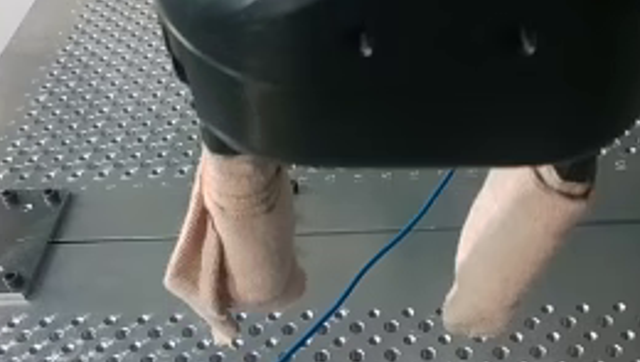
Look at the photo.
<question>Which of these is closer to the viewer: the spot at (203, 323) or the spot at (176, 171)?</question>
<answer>The spot at (203, 323)</answer>
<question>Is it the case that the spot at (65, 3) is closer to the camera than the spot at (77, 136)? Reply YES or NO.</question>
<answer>NO</answer>
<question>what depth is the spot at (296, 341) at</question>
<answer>Around 42.6 cm</answer>
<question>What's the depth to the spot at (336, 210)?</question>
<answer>Around 50.6 cm</answer>
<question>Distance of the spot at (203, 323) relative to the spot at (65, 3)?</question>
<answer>Around 46.1 cm</answer>
